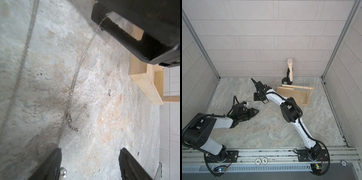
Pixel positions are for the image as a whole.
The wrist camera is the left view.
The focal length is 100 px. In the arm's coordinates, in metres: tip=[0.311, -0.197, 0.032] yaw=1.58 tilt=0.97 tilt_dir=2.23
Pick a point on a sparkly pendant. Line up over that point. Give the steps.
Sparkly pendant: at (63, 172)
Spot straight below the gripper: (73, 144)
Gap right in the picture ≈ -0.012 m
Gap up in the picture ≈ -0.022 m
Picture right, in the arm's axes = (cos(yaw), sin(yaw)) = (cos(1.58), sin(1.58)) = (-0.009, 1.000)
Picture up, in the arm's axes = (-sin(yaw), cos(yaw)) = (-1.000, -0.009)
Move = gap right × picture right + gap up × picture up = -0.012 × (-0.009, 1.000) + (-0.022) × (-1.000, -0.009) = (0.022, -0.012) m
New position = tip + move = (0.311, -0.197) + (0.022, -0.012) = (0.333, -0.209) m
Length of the move = √(0.022² + (-0.012)²) = 0.025 m
Lined up already (within 0.02 m)? 0.025 ≥ 0.02, so no
